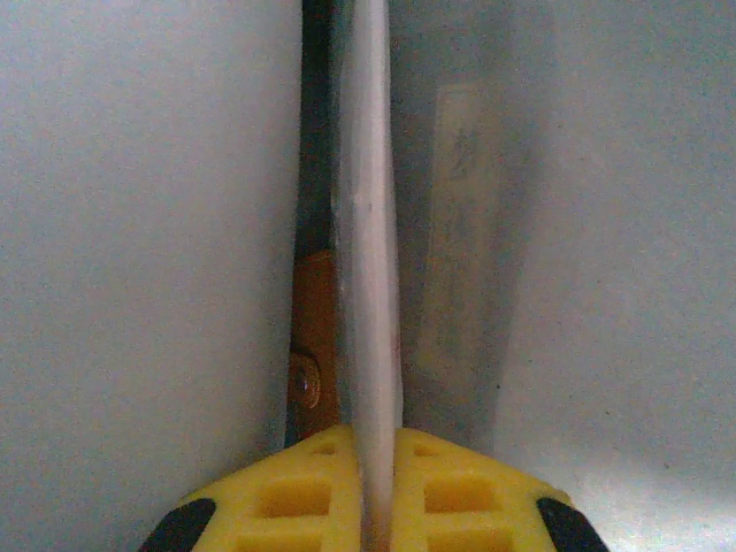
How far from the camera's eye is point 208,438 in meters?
0.070

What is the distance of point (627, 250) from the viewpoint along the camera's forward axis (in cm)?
8.7

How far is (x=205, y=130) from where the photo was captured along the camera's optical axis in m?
0.063

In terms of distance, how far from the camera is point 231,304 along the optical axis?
7.1 cm

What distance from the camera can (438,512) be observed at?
0.072 meters

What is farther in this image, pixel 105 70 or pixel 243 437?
pixel 243 437

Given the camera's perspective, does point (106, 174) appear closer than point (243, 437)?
Yes

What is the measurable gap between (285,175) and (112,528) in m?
0.058

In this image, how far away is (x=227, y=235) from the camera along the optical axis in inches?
2.67

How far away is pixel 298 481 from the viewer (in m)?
0.071

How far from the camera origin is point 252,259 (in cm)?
7.3

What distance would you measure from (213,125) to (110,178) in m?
0.016

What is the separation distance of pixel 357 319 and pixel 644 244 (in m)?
0.058

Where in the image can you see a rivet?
[304,383]

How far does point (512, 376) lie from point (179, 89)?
0.088 metres

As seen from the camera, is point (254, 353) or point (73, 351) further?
point (254, 353)

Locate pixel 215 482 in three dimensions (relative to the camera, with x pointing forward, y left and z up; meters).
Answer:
(0.069, 0.024, -0.031)

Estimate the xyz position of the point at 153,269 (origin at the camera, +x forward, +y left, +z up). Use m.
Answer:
(0.061, 0.029, 0.002)
